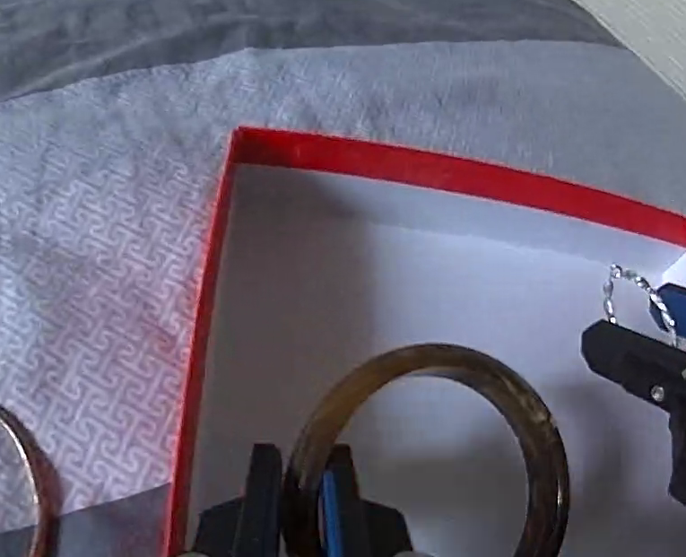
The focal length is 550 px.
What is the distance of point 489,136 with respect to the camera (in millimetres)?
254

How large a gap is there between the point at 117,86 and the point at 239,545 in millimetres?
210

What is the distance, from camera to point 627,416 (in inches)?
7.29

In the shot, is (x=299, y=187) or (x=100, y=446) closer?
(x=100, y=446)

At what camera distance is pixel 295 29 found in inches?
10.85

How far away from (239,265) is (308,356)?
0.039m

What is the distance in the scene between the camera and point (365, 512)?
9.5 cm

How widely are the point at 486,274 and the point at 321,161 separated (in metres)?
0.076

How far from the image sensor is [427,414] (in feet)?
0.556

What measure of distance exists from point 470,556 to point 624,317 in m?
0.122

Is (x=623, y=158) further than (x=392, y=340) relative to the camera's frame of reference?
Yes

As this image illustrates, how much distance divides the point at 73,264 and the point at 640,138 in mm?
320

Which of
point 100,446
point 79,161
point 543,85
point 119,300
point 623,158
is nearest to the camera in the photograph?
point 100,446

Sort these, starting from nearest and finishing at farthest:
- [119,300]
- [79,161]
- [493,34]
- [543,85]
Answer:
[119,300] → [79,161] → [543,85] → [493,34]

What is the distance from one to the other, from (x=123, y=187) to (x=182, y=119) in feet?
0.145

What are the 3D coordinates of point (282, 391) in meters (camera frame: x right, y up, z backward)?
(-0.018, -0.034, -0.163)

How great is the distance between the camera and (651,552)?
155 millimetres

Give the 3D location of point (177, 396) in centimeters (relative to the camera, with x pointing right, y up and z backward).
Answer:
(-4.9, -3.5, -15.5)

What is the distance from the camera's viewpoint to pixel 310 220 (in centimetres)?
19.8

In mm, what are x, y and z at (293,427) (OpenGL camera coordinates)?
(-14, -44, -157)

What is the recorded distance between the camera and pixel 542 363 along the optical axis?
0.190m

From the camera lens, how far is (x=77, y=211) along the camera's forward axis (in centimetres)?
18.1
